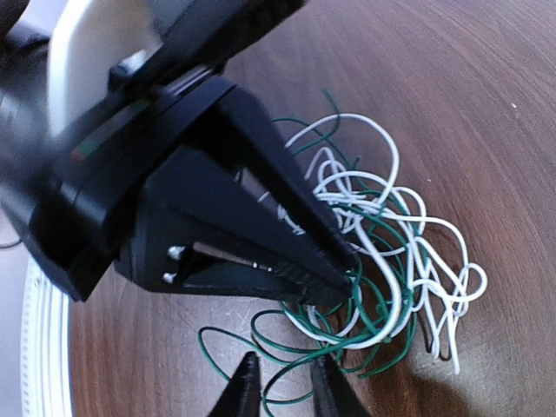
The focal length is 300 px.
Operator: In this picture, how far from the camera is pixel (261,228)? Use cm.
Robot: 8.1 cm
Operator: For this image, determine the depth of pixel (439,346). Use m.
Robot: 0.118 m
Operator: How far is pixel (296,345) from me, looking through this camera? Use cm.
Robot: 14.5 cm
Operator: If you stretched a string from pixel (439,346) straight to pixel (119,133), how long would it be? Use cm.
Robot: 15.5 cm
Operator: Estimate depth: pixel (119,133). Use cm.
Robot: 6.6 cm
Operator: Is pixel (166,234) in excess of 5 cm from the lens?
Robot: yes
